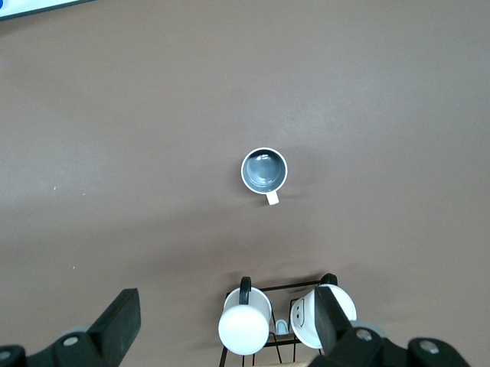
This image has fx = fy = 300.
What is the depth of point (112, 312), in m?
0.124
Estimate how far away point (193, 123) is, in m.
0.624
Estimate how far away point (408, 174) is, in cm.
60.4
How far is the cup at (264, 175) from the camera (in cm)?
60.7
